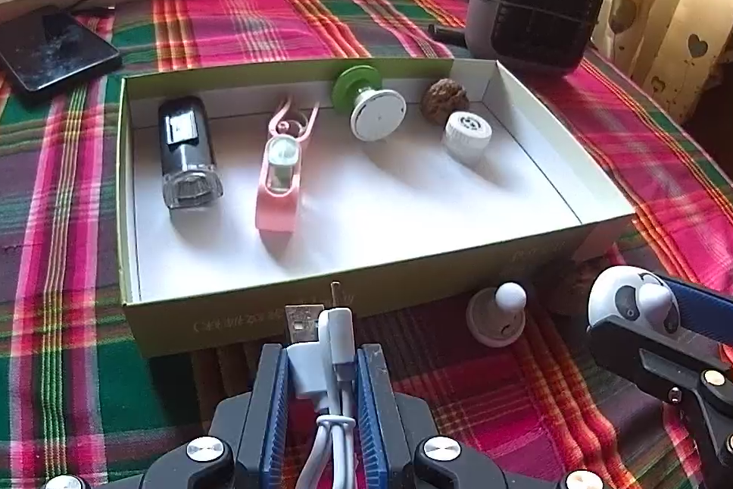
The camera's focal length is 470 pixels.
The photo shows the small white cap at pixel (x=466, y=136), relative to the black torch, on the right.
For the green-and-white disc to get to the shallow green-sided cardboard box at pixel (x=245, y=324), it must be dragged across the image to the left.
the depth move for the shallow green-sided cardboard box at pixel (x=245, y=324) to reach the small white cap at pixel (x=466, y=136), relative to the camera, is farther
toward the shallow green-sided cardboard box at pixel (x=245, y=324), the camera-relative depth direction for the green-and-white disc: closer
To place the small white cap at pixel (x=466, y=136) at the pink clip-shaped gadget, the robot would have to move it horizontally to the left in the image.
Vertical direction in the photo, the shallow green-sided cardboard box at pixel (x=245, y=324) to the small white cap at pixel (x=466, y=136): up.
